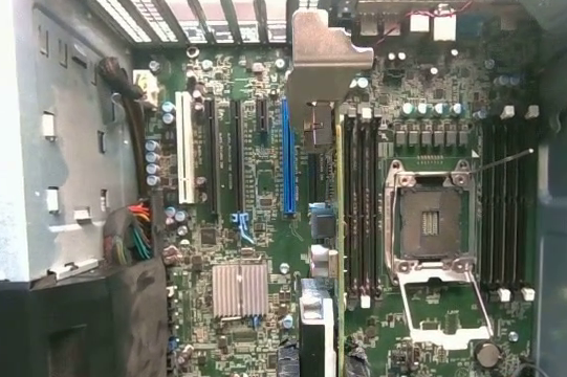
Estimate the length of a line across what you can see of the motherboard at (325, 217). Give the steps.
Real size ≈ 30.7 cm
Opposite edges: (164, 233), (535, 197)
Size in pixels = √((535 − 164)² + (233 − 197)²) = 373 px
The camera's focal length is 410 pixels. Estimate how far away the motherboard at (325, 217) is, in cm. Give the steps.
Distance from the camera = focal length × real size / size in pixels = 410 × 30.7 / 373 = 33.7 cm
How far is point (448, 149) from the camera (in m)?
0.34
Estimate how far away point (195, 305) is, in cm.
34.0
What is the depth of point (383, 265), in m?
0.34
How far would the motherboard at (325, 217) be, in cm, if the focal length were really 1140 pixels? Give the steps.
Distance from the camera = focal length × real size / size in pixels = 1140 × 30.7 / 373 = 93.8 cm
